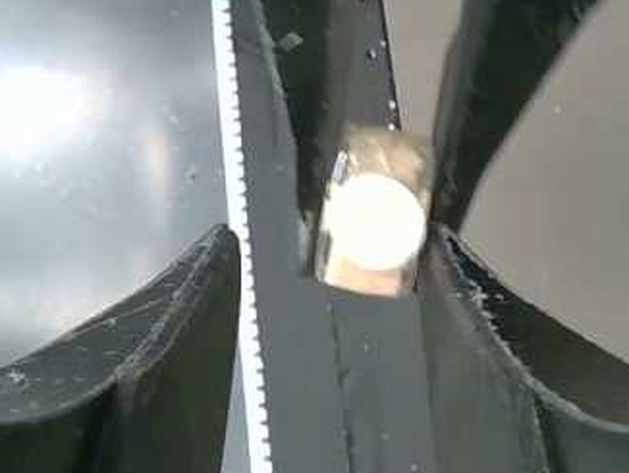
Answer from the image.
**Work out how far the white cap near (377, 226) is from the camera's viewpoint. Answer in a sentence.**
It's roughly 12.4 cm from the lens.

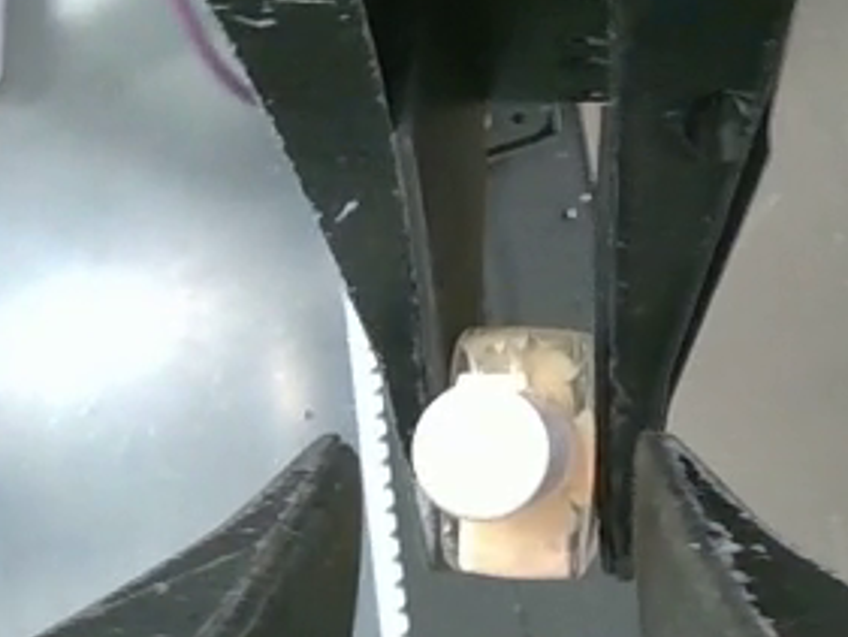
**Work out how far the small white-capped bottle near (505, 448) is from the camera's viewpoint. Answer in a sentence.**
It's roughly 15.4 cm from the lens.

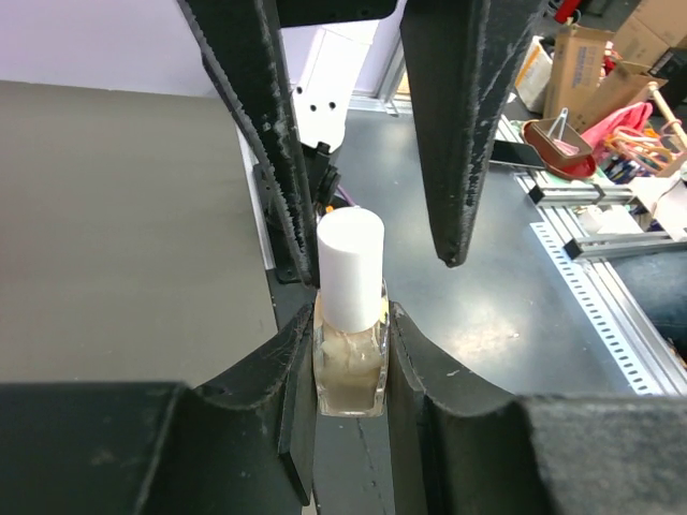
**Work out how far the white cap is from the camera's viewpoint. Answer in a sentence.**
It's roughly 9.3 cm from the lens.

